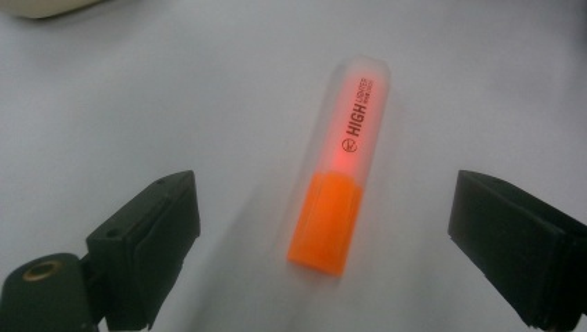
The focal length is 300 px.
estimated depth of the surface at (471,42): 20.3cm
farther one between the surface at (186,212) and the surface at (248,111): The surface at (248,111)
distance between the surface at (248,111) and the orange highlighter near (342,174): 6.1cm
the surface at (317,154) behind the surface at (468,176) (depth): 6.5cm
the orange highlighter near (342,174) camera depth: 13.5cm
